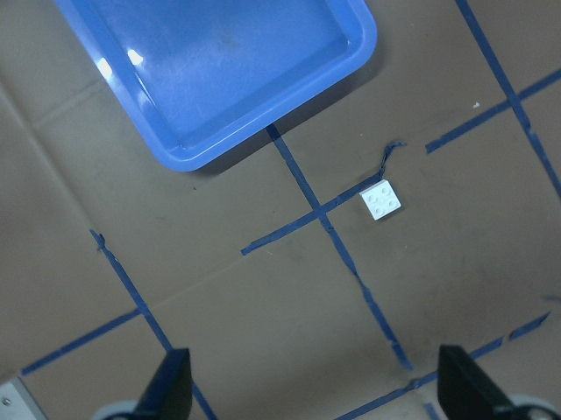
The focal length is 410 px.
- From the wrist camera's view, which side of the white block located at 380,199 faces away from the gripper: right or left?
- Right.
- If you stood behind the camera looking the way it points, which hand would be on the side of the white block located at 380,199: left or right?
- Right.
